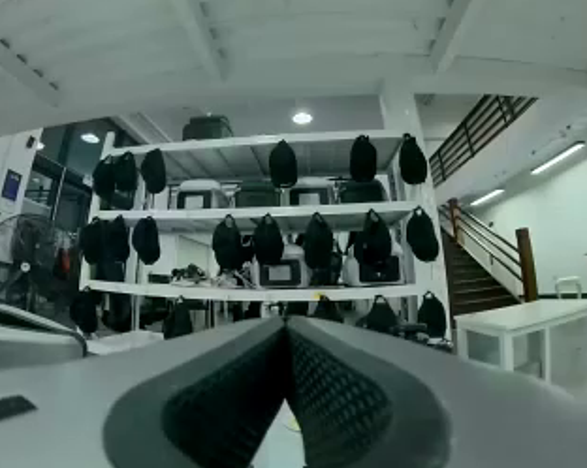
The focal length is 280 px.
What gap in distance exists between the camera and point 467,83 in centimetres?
207.8

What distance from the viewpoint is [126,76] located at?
2.224 metres

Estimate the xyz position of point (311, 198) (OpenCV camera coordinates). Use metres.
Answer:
(0.105, -0.209, 1.660)

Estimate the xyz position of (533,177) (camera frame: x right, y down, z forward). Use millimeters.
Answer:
(4383, -861, 4228)

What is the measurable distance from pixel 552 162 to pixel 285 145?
4.687 metres

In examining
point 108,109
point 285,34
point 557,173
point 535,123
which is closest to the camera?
point 285,34

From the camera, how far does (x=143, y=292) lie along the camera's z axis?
1462 mm

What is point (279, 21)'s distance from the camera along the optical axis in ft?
5.764

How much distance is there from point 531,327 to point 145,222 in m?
2.181

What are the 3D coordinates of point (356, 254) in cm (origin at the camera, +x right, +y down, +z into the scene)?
(30.3, 10.4, 137.1)

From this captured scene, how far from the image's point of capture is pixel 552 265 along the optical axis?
12.747ft

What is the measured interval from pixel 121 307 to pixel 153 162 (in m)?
1.566

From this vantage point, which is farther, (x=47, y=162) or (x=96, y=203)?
(x=47, y=162)

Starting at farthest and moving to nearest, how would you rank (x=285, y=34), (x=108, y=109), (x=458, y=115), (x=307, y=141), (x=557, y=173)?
(x=458, y=115), (x=557, y=173), (x=108, y=109), (x=285, y=34), (x=307, y=141)

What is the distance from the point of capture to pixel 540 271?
4.117 metres

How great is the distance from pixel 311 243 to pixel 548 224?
5043 millimetres

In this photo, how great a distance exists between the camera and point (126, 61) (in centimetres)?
203.3

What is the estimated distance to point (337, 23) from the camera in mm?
1777

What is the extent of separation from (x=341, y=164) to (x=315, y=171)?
0.752 ft

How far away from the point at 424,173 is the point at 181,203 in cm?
141.7

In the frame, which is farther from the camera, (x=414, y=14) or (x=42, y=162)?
(x=42, y=162)

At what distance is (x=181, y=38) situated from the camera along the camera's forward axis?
6.074ft
